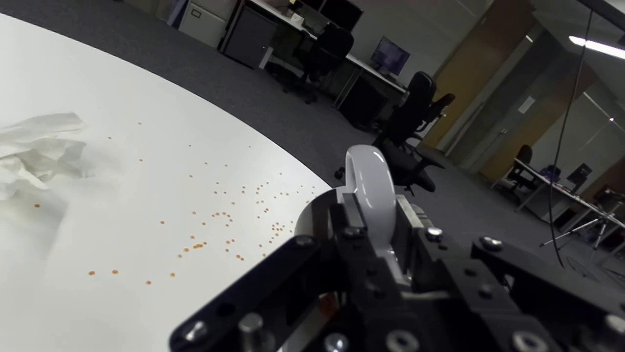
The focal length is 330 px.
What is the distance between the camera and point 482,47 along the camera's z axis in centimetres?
515.8

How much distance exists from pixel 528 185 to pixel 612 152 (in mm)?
1478

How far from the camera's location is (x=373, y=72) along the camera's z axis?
15.188 feet

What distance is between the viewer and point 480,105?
18.259ft

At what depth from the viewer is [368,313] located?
0.08 meters

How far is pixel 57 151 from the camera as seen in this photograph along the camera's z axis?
34.8cm

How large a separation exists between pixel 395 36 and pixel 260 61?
2096mm

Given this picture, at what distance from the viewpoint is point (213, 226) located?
1.390 feet

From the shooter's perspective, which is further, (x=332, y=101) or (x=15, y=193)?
(x=332, y=101)

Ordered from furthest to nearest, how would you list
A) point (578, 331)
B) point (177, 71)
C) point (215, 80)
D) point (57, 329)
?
point (215, 80), point (177, 71), point (57, 329), point (578, 331)

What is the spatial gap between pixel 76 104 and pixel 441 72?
559.3 centimetres

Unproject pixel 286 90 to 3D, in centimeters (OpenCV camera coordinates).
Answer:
(-25.6, -105.2, 414.2)

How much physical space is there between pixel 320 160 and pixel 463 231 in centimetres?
166.7

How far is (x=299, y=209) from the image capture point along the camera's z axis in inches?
22.41

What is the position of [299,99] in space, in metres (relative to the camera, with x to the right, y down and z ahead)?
(-0.100, -0.955, 4.195)

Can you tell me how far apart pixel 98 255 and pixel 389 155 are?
2.23 m

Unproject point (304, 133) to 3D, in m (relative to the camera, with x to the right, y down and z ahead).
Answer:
(-0.031, -0.416, 3.280)

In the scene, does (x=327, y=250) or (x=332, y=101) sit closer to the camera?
(x=327, y=250)

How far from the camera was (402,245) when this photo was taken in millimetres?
141

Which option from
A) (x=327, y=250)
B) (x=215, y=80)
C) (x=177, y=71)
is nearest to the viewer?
(x=327, y=250)

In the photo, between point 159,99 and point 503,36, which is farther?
point 503,36

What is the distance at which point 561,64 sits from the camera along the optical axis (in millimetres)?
5268

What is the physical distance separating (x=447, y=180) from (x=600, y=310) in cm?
506.3
